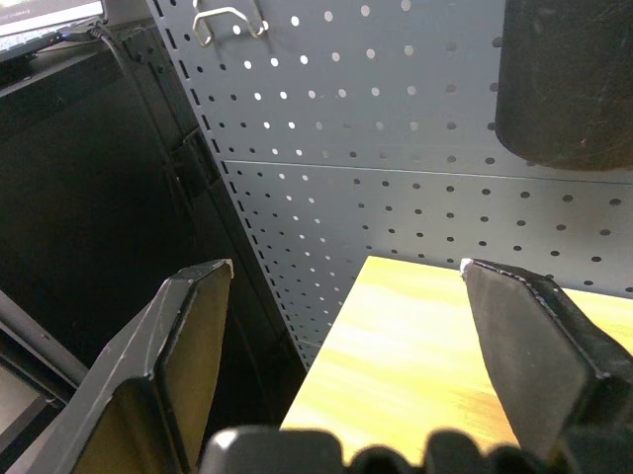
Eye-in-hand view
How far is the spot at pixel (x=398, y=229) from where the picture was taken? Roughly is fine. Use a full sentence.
Looking through the camera, the spot at pixel (x=398, y=229) is about 0.36 m away.
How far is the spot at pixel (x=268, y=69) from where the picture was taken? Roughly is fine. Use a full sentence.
Looking through the camera, the spot at pixel (x=268, y=69) is about 0.31 m away.
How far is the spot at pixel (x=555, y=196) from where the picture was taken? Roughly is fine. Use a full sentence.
Looking through the camera, the spot at pixel (x=555, y=196) is about 0.26 m away.
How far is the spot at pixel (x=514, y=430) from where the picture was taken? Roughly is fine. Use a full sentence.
Looking through the camera, the spot at pixel (x=514, y=430) is about 0.08 m away.
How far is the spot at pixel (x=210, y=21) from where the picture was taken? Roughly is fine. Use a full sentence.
Looking through the camera, the spot at pixel (x=210, y=21) is about 0.31 m away.
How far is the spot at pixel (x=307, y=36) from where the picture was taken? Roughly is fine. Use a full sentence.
Looking through the camera, the spot at pixel (x=307, y=36) is about 0.28 m away.
